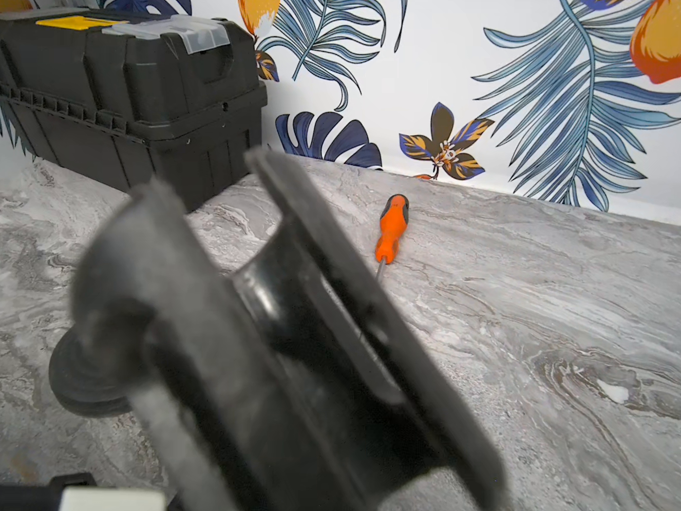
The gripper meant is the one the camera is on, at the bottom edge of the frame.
(1) With 200 mm more along my pointing direction, would I still be short of the screwdriver at (394, 220)?
(a) Yes
(b) No
Solution: a
(2) Measure the sideways offset of the screwdriver at (394, 220) from the jaws.
(a) 106 mm left
(b) 106 mm right
Solution: b
